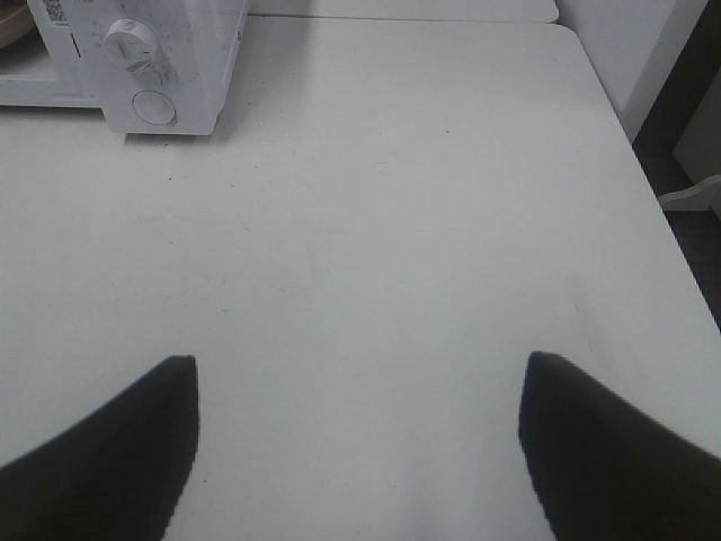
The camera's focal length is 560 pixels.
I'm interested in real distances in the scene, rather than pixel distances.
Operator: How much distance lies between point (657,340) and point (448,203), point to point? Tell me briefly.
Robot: Close to 19.2 cm.
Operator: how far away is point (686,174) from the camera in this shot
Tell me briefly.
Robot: 169.7 cm from the camera.
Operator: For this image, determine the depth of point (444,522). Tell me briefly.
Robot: Close to 32.7 cm.
